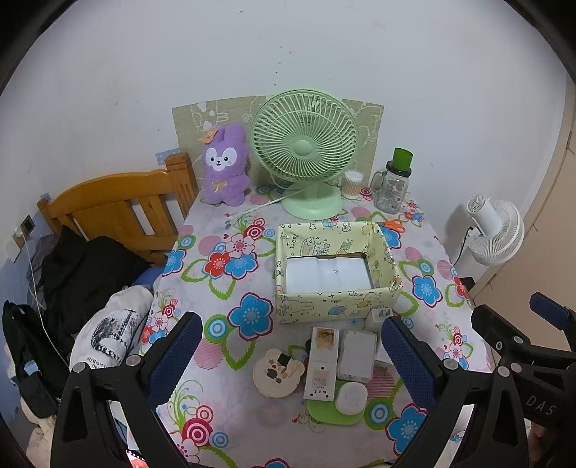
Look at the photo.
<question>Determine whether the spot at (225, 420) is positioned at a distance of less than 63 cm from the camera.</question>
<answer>Yep.</answer>
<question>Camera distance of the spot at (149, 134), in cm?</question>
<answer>It's roughly 51.6 cm from the lens.</answer>
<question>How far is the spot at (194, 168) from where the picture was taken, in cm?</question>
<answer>Depth: 63.0 cm.</answer>
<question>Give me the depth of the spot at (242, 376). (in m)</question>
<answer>Roughly 0.317 m from the viewpoint.</answer>
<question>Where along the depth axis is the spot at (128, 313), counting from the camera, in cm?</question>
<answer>50.7 cm.</answer>
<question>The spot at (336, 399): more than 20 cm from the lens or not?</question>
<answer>Yep.</answer>
